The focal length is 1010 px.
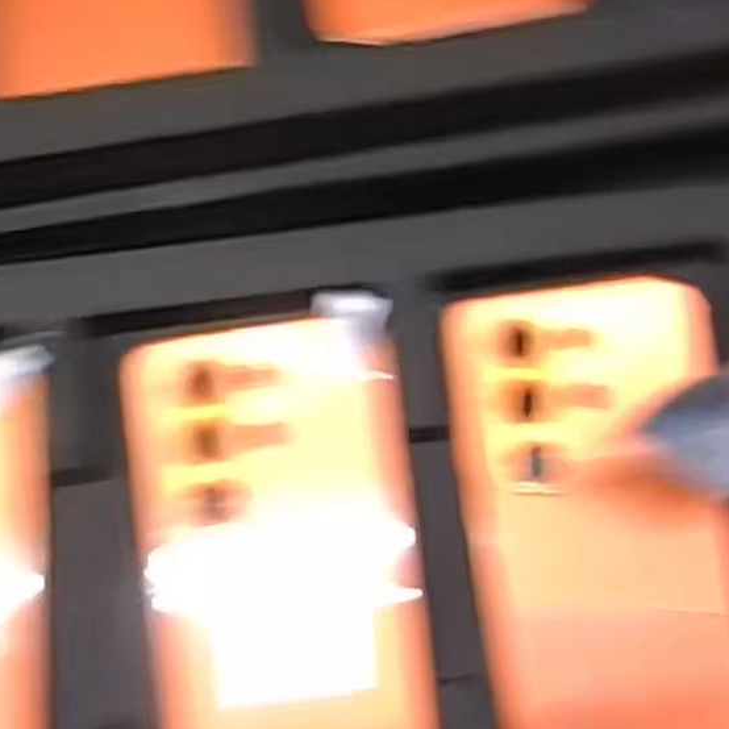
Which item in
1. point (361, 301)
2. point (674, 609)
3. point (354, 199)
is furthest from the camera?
point (354, 199)

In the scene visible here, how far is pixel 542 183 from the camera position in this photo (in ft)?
1.209

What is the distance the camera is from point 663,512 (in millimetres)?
311

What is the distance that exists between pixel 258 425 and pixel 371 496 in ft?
0.146

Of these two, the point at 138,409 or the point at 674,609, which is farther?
the point at 138,409

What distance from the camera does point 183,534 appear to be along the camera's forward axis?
1.088 feet

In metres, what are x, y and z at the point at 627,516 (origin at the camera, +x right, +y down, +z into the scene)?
(0.083, 0.048, 0.313)

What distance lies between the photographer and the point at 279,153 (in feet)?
1.198

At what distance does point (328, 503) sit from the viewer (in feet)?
1.089

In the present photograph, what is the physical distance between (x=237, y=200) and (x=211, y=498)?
0.107 meters

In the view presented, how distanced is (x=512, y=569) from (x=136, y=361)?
14.1 cm

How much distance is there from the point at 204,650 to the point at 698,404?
0.169 meters

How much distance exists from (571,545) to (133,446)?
0.146 meters

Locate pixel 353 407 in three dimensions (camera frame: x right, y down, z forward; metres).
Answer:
(-0.003, 0.015, 0.335)

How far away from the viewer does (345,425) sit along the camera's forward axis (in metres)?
0.335

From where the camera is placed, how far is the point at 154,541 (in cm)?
33.1

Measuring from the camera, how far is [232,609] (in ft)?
1.056

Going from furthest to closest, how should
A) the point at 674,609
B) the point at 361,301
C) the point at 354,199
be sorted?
the point at 354,199
the point at 361,301
the point at 674,609

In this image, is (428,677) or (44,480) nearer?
(428,677)

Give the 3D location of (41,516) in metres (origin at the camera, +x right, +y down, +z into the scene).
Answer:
(-0.106, 0.051, 0.343)

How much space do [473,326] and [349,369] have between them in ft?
0.141

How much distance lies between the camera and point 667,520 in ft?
1.018

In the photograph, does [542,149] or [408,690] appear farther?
[542,149]
